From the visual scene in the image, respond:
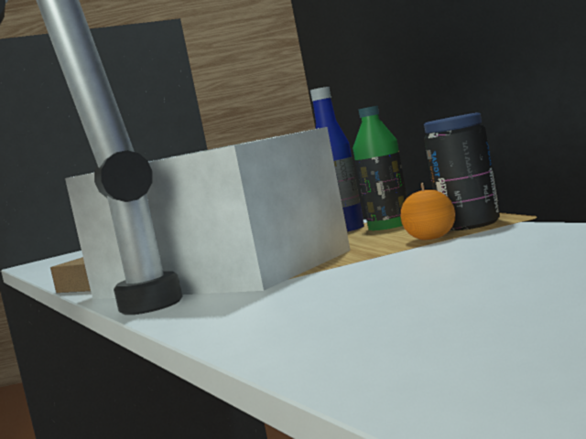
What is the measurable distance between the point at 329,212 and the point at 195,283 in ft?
0.659

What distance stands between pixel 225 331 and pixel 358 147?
522mm

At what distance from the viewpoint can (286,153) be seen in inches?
38.35

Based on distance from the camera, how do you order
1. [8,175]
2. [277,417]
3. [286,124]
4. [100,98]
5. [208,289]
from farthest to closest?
[286,124], [8,175], [208,289], [100,98], [277,417]

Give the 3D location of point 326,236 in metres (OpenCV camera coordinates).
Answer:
(0.044, 0.022, 1.029)

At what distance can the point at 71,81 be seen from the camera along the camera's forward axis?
2.951 ft

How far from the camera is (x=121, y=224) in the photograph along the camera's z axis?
92.2cm

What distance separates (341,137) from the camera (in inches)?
49.29

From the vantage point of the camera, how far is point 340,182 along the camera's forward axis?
4.094 feet

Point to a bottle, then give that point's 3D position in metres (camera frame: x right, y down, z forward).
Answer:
[379,172], at (0.130, -0.071, 1.190)

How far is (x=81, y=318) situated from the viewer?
3.498 feet

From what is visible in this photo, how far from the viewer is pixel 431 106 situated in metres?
1.664

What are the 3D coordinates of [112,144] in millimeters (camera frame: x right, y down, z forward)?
(-208, -86, 908)

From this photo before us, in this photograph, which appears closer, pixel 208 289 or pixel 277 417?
pixel 277 417

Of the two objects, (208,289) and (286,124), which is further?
(286,124)

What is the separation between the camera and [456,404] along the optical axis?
1.516 feet

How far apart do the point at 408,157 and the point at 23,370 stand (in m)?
0.976

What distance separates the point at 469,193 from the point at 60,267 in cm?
61.3
